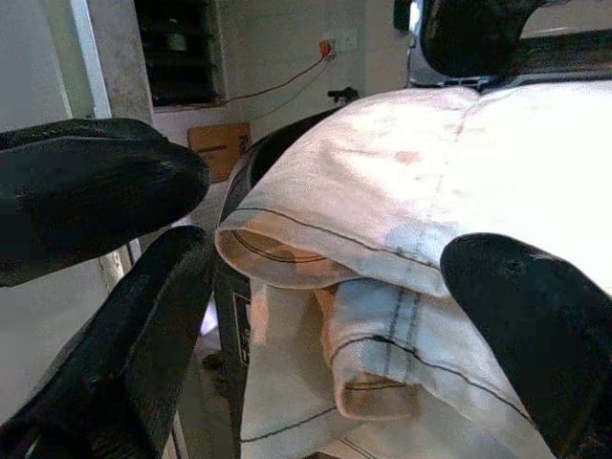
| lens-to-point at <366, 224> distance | 12.2cm |
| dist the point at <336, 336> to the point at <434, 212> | 5.1cm |
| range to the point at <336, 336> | 10.8cm |
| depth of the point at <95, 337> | 6.0cm |
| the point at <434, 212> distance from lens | 12.6cm |
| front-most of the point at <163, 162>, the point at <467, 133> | the point at <163, 162> |
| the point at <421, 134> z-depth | 14.0cm |
